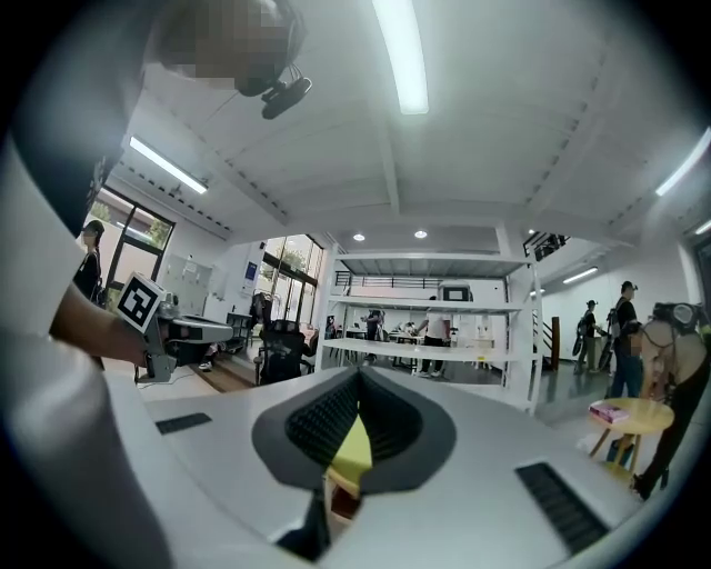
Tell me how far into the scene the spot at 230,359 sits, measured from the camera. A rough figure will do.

2.6 m.

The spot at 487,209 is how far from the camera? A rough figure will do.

1.8 m.

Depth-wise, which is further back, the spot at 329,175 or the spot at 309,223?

The spot at 309,223.

